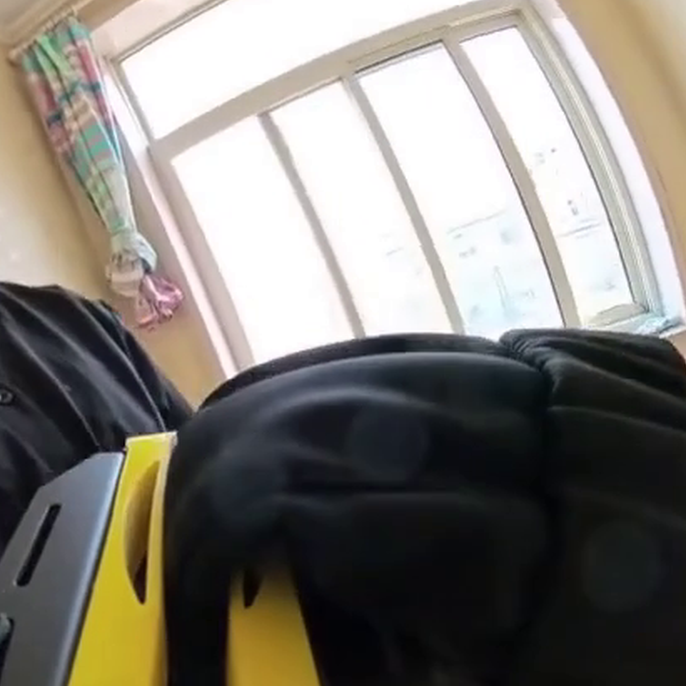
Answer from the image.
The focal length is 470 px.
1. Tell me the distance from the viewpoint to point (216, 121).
Depth: 1998 mm.
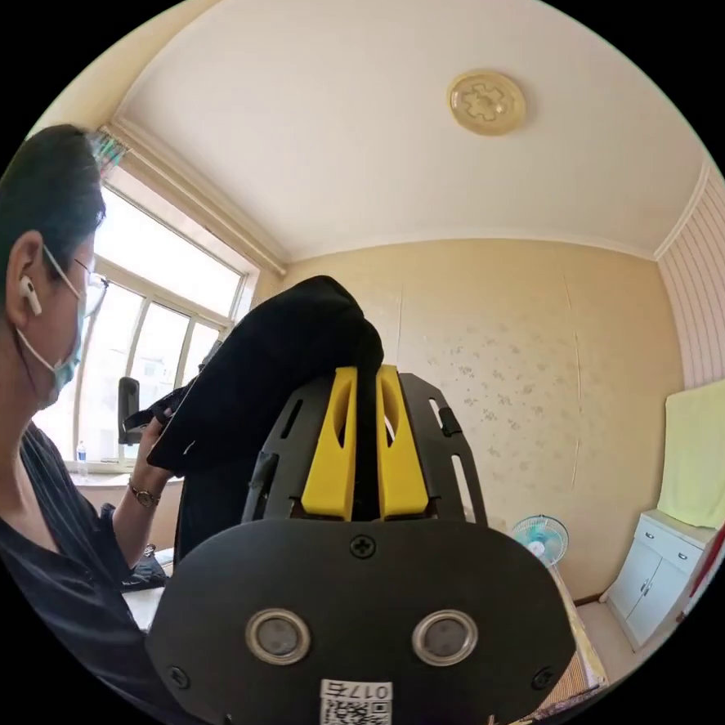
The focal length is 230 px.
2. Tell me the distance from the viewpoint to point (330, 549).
Depth: 43 mm.
